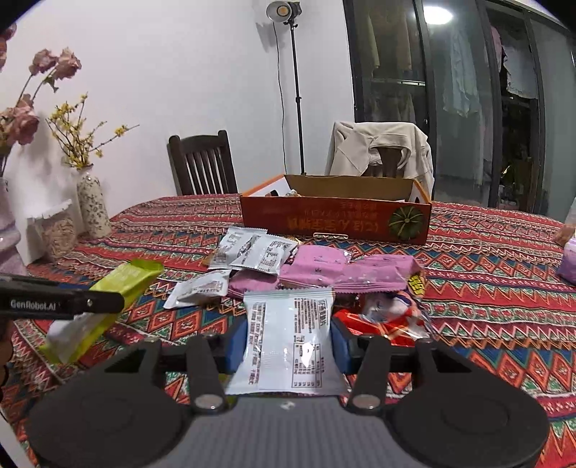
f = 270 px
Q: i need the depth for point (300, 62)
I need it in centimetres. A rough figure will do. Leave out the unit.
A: 151
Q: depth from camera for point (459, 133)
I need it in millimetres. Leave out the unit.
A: 1604
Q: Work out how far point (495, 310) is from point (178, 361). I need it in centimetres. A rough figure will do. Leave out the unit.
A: 31
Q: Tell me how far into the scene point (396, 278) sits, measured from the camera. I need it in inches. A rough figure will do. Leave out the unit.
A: 8
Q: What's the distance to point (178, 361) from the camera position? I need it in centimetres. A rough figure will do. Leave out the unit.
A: 8
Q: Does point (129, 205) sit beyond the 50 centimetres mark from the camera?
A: yep
